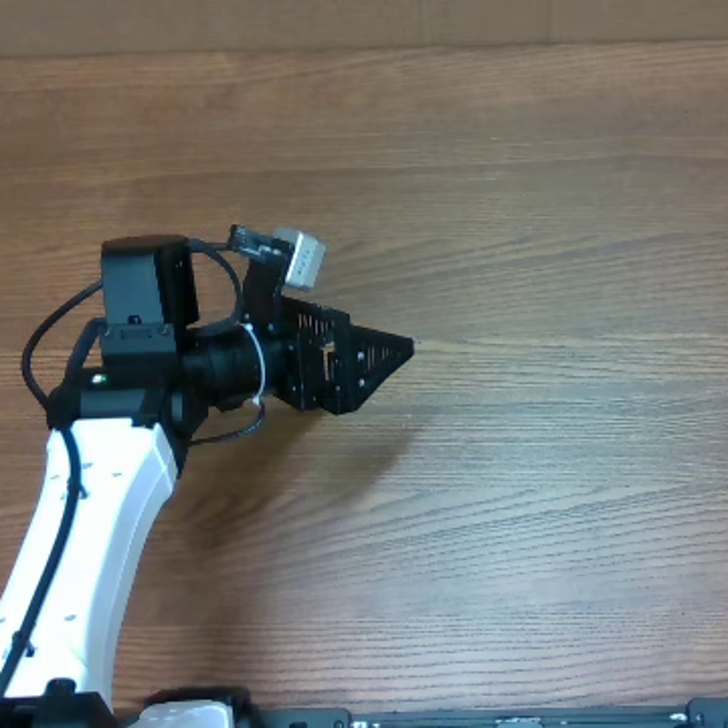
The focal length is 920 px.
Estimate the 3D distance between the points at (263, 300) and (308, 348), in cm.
9.5
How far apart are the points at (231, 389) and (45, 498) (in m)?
0.18
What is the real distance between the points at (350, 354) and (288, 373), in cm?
5.2
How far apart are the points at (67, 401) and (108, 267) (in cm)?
9.5
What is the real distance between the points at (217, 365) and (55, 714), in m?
0.29
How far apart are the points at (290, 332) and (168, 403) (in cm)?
12.8
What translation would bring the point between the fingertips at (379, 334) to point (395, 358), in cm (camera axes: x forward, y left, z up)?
-5.1, -1.7, -2.0
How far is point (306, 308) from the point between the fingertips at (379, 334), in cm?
6.6
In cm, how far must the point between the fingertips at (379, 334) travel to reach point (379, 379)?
7.2
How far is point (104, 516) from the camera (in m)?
0.49
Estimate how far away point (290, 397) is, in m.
0.69
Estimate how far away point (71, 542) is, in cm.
47.4
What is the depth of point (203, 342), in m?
0.66
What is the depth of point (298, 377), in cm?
67.3
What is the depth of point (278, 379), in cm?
68.6
